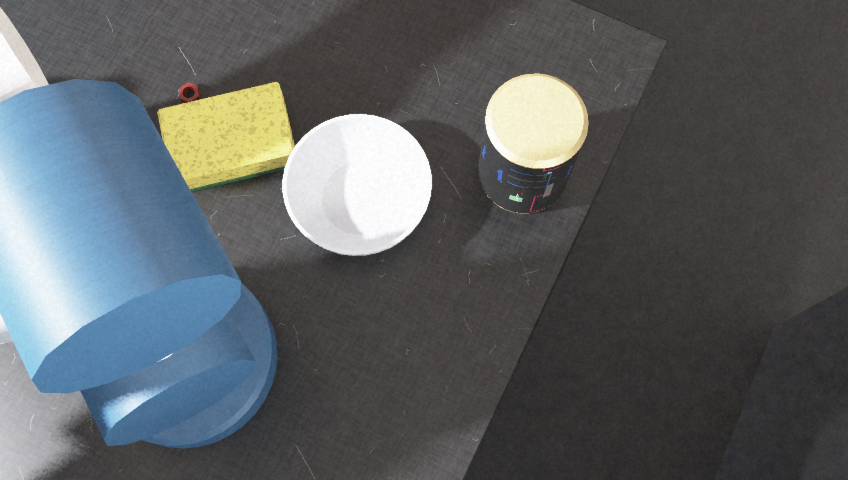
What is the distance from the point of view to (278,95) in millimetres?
754

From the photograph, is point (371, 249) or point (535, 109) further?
point (371, 249)

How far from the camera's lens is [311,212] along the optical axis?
74.5 centimetres

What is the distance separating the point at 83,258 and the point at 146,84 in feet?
1.405

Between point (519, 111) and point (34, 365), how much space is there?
381 mm

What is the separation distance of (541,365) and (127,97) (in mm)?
959

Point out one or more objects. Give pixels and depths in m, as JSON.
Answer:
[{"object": "bowl", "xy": [357, 184], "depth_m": 0.760}, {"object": "nut", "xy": [187, 89], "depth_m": 0.785}]

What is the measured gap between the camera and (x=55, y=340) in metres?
0.394

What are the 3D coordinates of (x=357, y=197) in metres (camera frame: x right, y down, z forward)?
(-0.054, -0.035, 0.757)

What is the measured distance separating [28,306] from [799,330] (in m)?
1.053

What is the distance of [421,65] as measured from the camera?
795 millimetres

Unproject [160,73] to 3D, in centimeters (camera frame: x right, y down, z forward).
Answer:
(-22.6, -14.3, 79.4)

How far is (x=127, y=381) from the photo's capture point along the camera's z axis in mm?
545

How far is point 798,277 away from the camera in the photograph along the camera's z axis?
4.468 feet

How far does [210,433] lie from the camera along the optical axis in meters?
0.674

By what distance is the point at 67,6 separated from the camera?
814 mm

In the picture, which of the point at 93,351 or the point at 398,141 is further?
the point at 398,141

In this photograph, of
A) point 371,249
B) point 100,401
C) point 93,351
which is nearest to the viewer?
point 93,351
